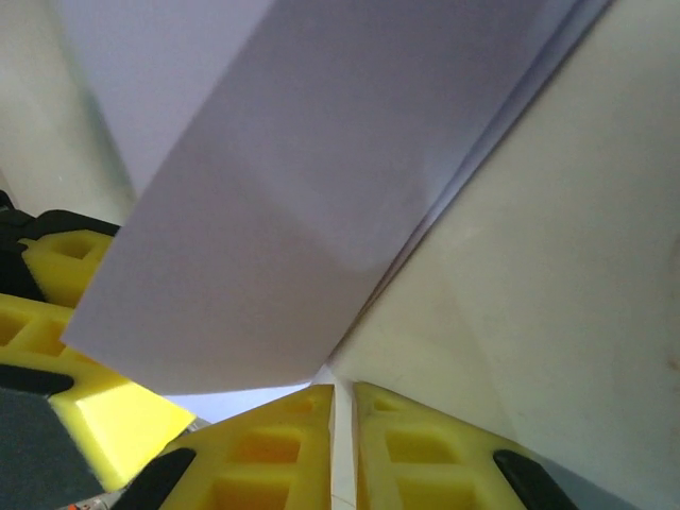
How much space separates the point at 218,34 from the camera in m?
0.078

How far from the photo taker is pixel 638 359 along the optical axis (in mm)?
46

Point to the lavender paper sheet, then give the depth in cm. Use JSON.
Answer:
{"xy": [266, 159], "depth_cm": 6.3}

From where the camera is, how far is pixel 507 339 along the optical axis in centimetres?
5.8

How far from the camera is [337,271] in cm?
7.4

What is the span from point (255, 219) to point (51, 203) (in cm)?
33.6

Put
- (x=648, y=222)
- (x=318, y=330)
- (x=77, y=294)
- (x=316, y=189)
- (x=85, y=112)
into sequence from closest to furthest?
(x=648, y=222) → (x=316, y=189) → (x=318, y=330) → (x=77, y=294) → (x=85, y=112)

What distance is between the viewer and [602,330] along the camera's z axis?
4.8 centimetres

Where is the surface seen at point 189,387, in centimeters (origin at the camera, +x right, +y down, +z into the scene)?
(-3.2, 2.9, 9.0)

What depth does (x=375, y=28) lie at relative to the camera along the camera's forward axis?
5.1 cm

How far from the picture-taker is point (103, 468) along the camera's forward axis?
0.094 meters

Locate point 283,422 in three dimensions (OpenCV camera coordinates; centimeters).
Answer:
(-1.0, 2.9, 7.3)

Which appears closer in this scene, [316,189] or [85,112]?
[316,189]

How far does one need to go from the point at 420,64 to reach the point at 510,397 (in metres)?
0.048

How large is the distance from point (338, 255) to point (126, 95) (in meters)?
0.094

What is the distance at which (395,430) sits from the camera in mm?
71

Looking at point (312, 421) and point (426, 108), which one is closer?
point (426, 108)

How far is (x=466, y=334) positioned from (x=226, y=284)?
0.042 meters
